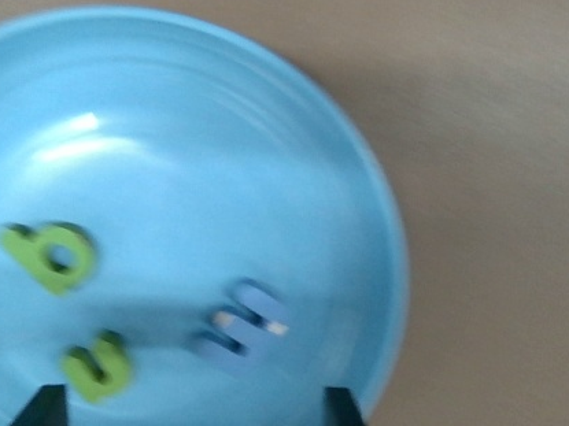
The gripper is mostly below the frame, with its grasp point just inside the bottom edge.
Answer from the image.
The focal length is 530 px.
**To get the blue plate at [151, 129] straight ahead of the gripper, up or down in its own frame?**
up

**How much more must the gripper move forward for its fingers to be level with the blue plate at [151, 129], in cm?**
3.5

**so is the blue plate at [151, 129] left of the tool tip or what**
Yep

